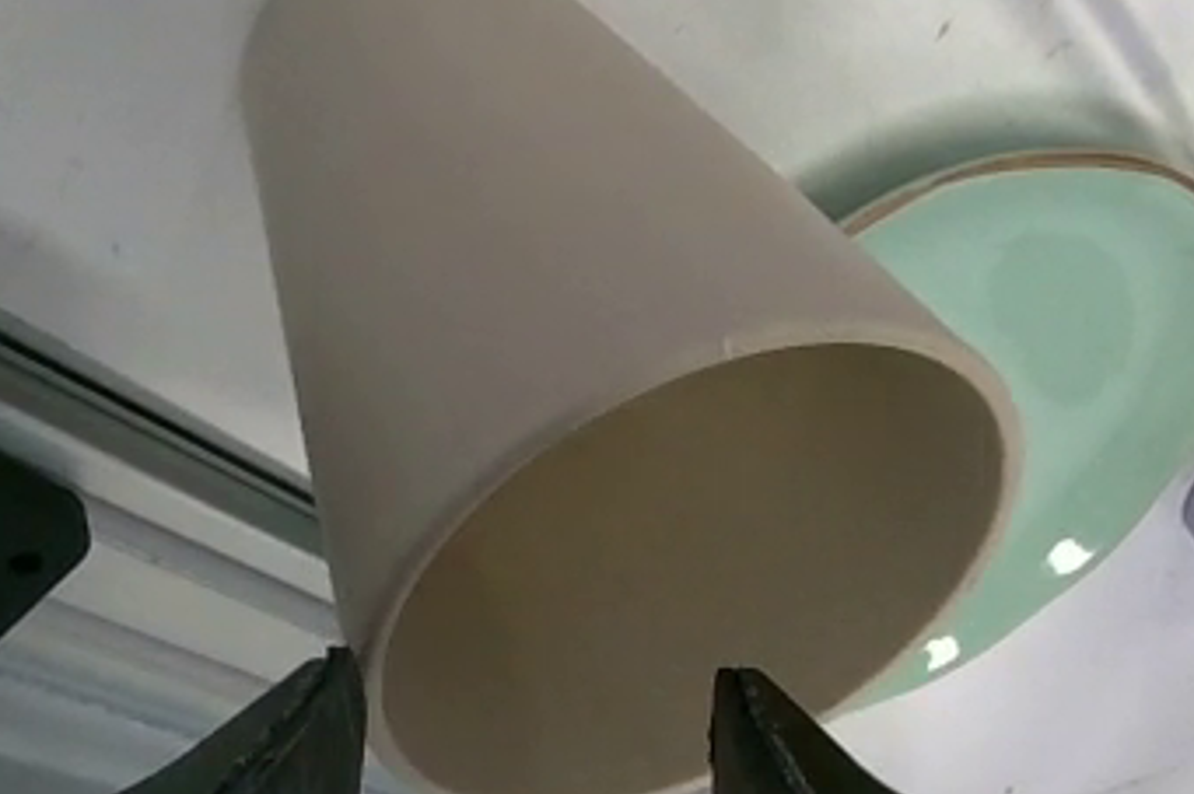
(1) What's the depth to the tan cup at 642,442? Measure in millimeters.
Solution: Roughly 219 mm from the viewpoint.
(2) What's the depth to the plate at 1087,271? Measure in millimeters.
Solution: Roughly 333 mm from the viewpoint.
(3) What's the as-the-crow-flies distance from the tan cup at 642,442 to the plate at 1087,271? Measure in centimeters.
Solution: About 16.8 cm.
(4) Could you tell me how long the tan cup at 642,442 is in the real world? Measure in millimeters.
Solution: It measures roughly 112 mm.
